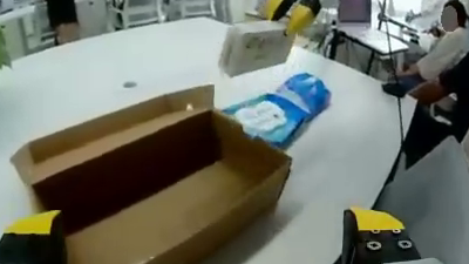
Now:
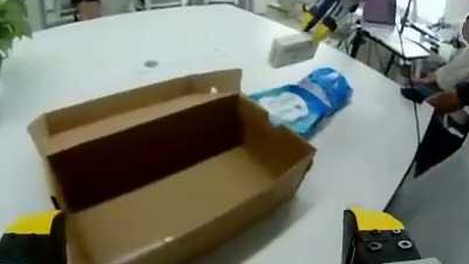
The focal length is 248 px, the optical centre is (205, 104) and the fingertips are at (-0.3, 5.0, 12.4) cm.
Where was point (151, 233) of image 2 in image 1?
[137, 251]
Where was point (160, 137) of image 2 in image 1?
[138, 159]
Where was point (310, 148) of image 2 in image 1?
[286, 158]
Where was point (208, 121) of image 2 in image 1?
[185, 139]
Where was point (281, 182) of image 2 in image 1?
[258, 194]
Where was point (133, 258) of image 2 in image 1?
out of view
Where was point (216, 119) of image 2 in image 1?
[193, 136]
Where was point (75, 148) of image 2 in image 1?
[59, 175]
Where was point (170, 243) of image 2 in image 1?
[156, 259]
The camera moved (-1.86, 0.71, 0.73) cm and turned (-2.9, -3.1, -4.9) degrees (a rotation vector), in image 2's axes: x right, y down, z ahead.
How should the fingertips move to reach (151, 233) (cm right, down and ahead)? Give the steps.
In image 1: (137, 251)
Lens distortion: too large to triangulate
Depth by eye ≈ 26.7 cm
Right of the camera ≈ -6.5 cm
Down from the camera ≈ 15.5 cm
Offset = (right, down, depth) - fingertips = (-6.5, 15.5, 26.7) - (-0.3, 5.0, 12.4) = (-6.2, 10.5, 14.3) cm
Between the fingers? no
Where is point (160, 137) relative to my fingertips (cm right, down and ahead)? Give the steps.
In image 1: (138, 159)
Lens distortion: too large to triangulate
Depth by eye ≈ 32.8 cm
Right of the camera ≈ -6.1 cm
Down from the camera ≈ 4.4 cm
Offset = (right, down, depth) - fingertips = (-6.1, 4.4, 32.8) - (-0.3, 5.0, 12.4) = (-5.8, -0.6, 20.4) cm
Between the fingers? no
